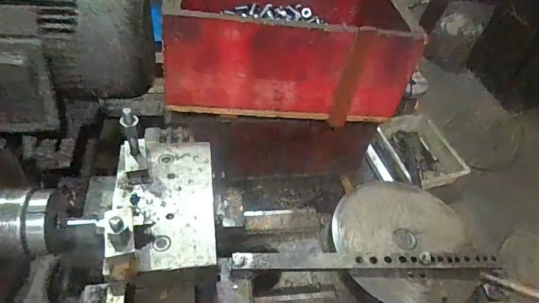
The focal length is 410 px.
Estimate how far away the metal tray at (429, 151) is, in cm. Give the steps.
Edge pixels: (392, 118), (446, 184)
Real span ≈ 17.3 cm
Span in the image = √((446 − 392)² + (184 − 118)²) = 85 px
Distance = focal length × real span ÷ span in the image = 410 × 17.3 ÷ 85 = 83.4 cm
